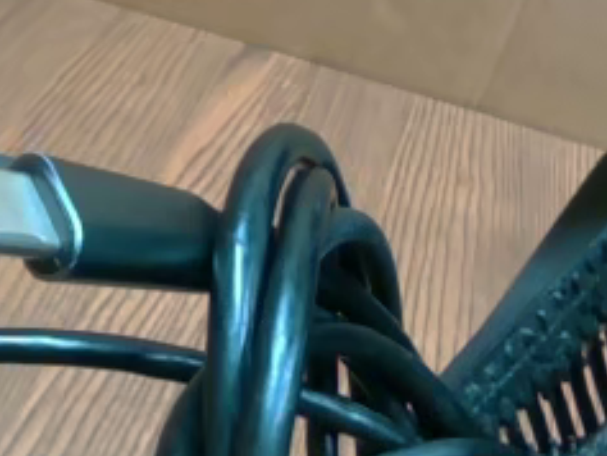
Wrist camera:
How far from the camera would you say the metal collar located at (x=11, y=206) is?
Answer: 3.5 inches
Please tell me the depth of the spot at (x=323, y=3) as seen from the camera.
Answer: 30.2 inches
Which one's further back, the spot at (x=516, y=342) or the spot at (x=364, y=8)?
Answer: the spot at (x=364, y=8)
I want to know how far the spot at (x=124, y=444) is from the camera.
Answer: 17.2 inches
